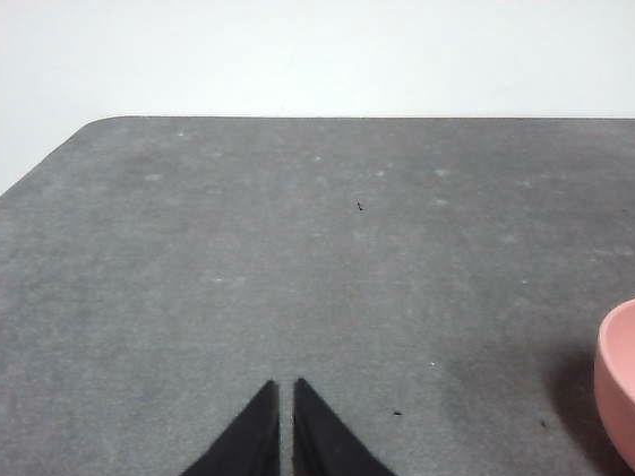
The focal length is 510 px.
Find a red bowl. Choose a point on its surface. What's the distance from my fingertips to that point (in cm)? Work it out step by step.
Where the fingertips would meet: at (291, 395), depth ≈ 12.3 cm
Red bowl: at (620, 379), depth ≈ 21.1 cm
Ahead = object depth - fingertip depth = 21.1 - 12.3 = 8.8 cm
Right of the fingertips ≈ 13.6 cm
Down from the fingertips ≈ 1.4 cm
Total distance = sqrt(ahead^2 + right^2 + down^2) = sqrt(8.8^2 + 13.6^2 + 1.4^2) = 16.3 cm
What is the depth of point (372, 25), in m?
0.642
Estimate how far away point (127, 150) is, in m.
0.600
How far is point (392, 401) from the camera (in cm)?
27.5
